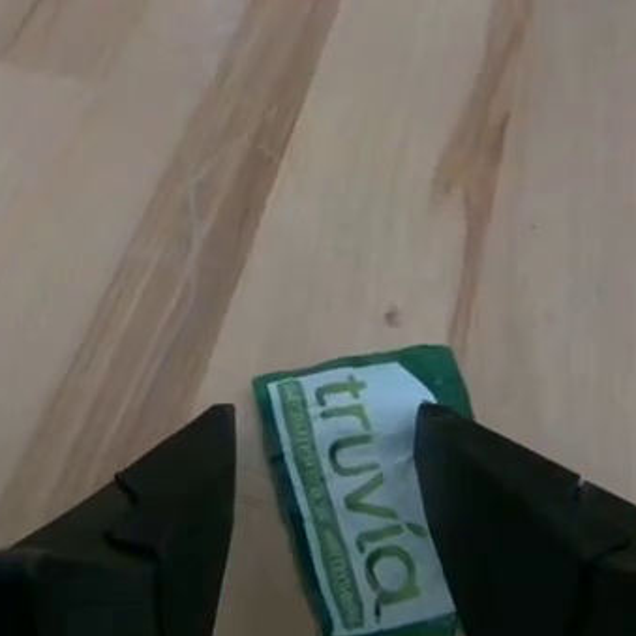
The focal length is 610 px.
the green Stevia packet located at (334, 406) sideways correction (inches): 0.1 to the right
